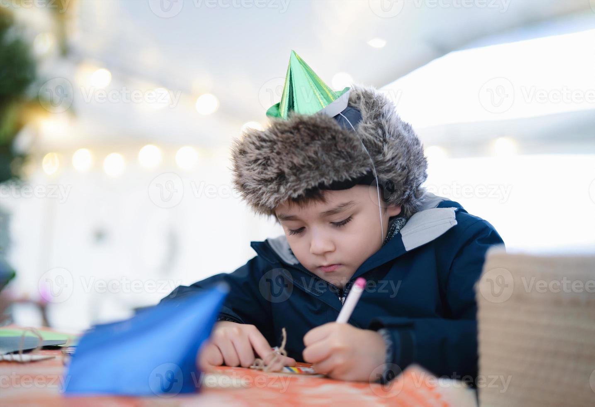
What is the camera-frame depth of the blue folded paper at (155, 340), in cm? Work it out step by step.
Edges: (63, 393), (226, 285)
Physical size parallel to the image plane ≈ 17.1 cm
Apparent size = √((226 - 63)² + (393 - 285)²) = 196 px
Focal length ≈ 460 px
Depth = focal length × physical size / apparent size = 460 × 17.1 / 196 = 40.1 cm
